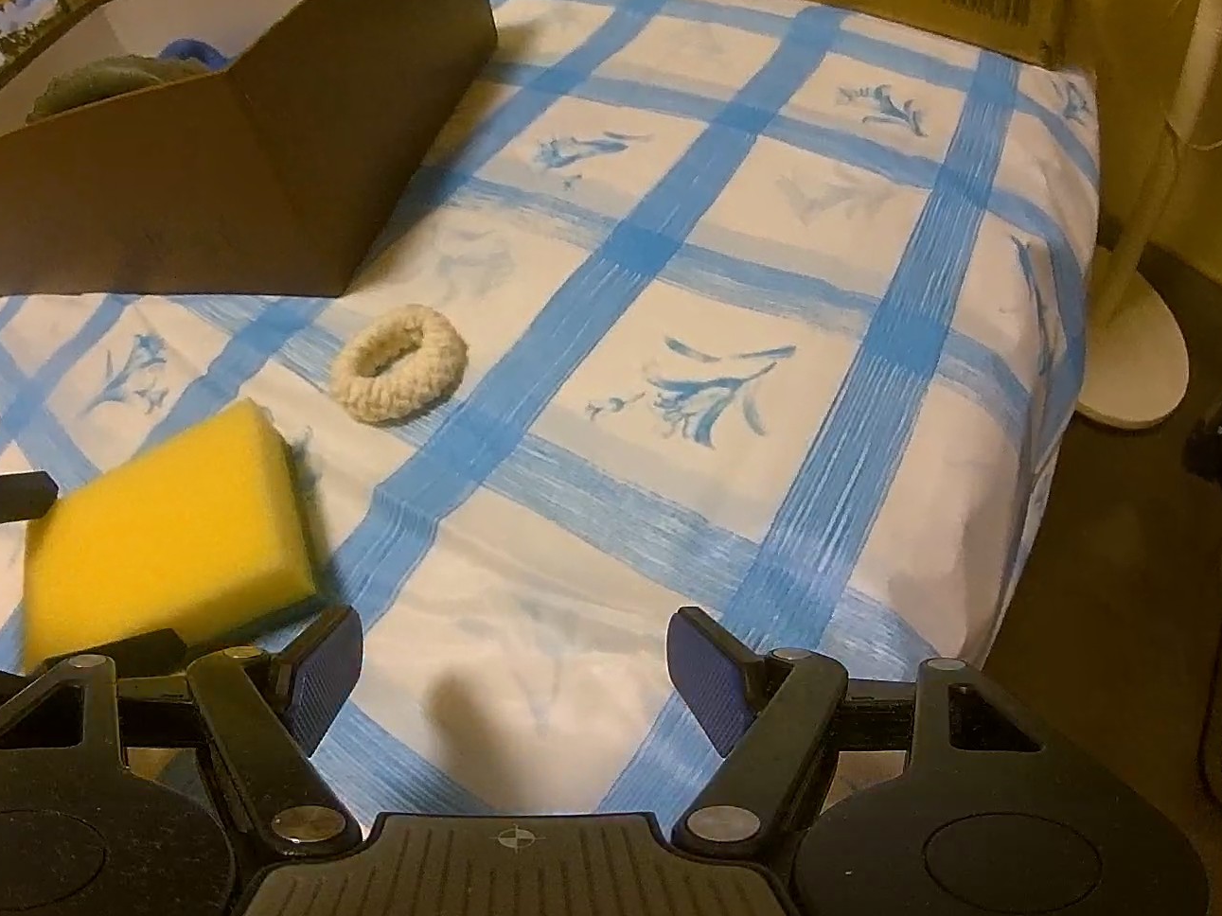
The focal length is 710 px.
Work out which of the sponge seen at (187,540) and the brown cardboard box seen at (256,177) is closer to the camera.
a. the sponge
b. the brown cardboard box
=> a
How far away does the cream knitted scrunchie seen at (372,387) sit from the point where this was shot?
a. 2 inches
b. 5 inches
c. 1 inch
d. 10 inches
=> d
Set the gripper width for the cream knitted scrunchie seen at (372,387): how wide is it? Give it in inches. Round it.
=> 2 inches
